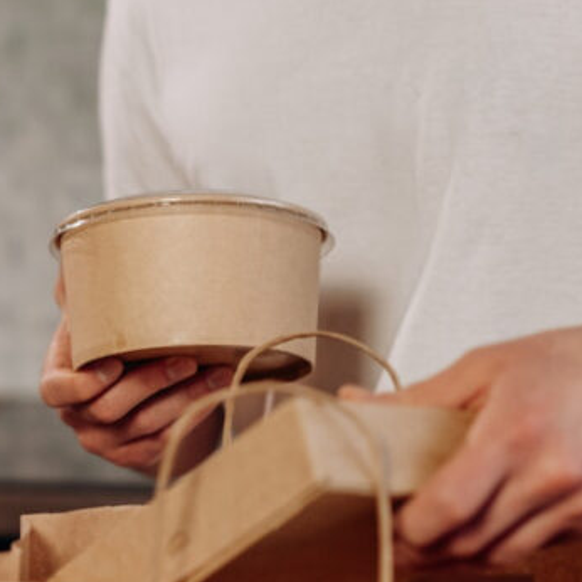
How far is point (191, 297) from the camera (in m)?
0.855
